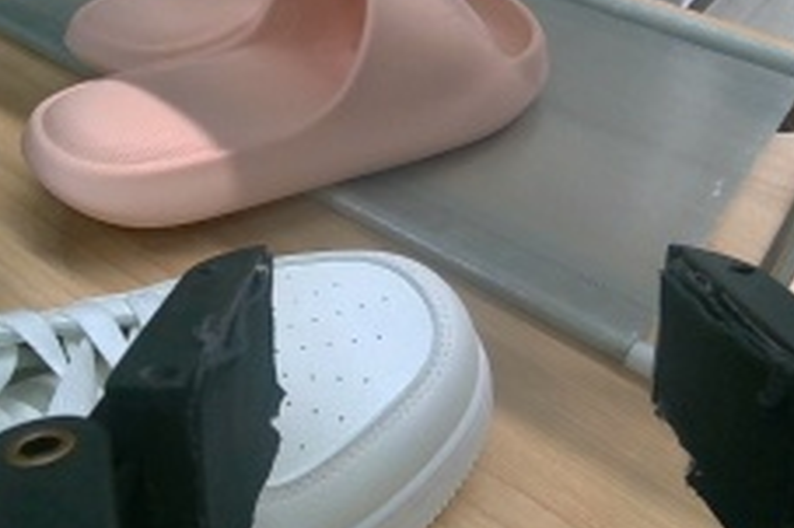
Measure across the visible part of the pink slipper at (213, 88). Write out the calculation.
Real size: about 24.1 cm
Edge pixels: (26, 142), (520, 1)
Apparent size = sqrt((520 - 26)^2 + (142 - 1)^2) = 514 px
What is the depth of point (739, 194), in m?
0.349
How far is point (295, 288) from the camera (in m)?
0.218
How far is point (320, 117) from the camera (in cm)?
31.1
